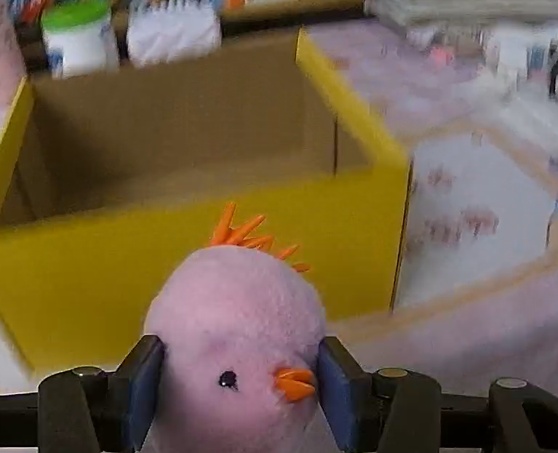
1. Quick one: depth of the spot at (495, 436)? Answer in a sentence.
It's 0.079 m away.
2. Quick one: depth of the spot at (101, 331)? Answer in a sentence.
It's 0.307 m away.
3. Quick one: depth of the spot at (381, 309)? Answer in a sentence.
It's 0.357 m away.
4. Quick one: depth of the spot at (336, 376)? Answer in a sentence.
It's 0.116 m away.
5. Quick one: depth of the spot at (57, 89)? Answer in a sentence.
It's 0.421 m away.
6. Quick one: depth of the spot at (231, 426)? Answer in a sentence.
It's 0.120 m away.
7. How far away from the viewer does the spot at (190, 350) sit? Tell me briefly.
Depth: 0.127 m.
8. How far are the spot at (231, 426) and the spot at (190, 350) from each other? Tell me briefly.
~0.021 m
